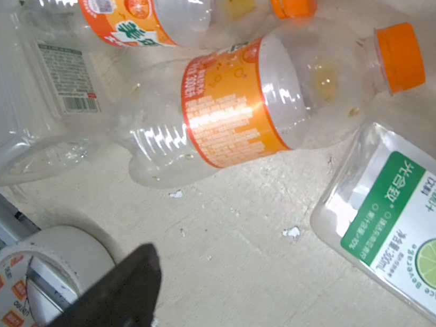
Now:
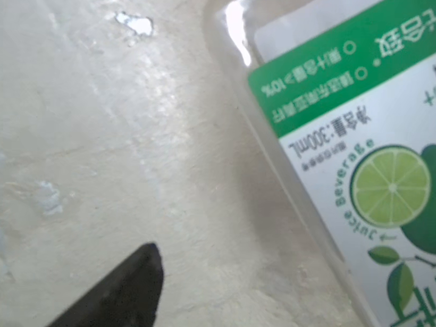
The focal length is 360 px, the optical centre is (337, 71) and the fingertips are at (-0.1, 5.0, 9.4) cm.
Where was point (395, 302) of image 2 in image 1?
out of view
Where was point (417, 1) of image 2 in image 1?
[393, 167]
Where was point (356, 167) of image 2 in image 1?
[415, 262]
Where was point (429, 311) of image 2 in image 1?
out of view
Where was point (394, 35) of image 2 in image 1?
[392, 189]
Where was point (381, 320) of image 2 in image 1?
out of view
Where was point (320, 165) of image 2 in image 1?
[396, 270]
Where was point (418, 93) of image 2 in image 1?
[422, 208]
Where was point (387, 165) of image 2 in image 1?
[431, 253]
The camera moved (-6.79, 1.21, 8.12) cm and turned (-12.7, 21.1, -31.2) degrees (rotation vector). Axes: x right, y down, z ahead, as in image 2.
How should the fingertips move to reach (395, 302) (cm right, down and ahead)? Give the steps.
Match in image 1: out of view, so can't triangulate
Depth ≈ 10.3 cm
Right of the camera ≈ 1.7 cm
Down from the camera ≈ 6.2 cm
Offset = (right, down, depth) - fingertips = (1.7, 6.2, 10.3) - (-0.1, 5.0, 9.4) = (1.8, 1.2, 0.9) cm
Between the fingers? maybe
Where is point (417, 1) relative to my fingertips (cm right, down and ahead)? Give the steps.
Match in image 1: (393, 167)
Lens distortion: small
Without the rotation = (393, 167) rotated by (12.7, -21.1, 31.2) degrees = (228, 69)
Shift in x = 228 - 417 = -189 px
Pixels from centre = 228 - 337 = -109 px
Depth = (focal length * move right - pixels from centre * move ahead) / shift = (360 * (-6.79) - (-109) * 8.12) / (-189) = (-2444.4 - (-885.08)) / (-189) = -1559.32 / (-189) = 8.3 cm
Right of the camera = (x - centre x) * depth / focal length = (417 - 337) * 8.3 / 360 = 1.8 cm
Down from the camera = (y - centre y) * depth / focal length = (1 - 71) * 8.3 / 360 = -1.6 cm
Offset = (right, down, depth) - fingertips = (1.8, -1.6, 8.3) - (-0.1, 5.0, 9.4) = (1.9, -6.6, -1.1) cm
Between the fingers? no
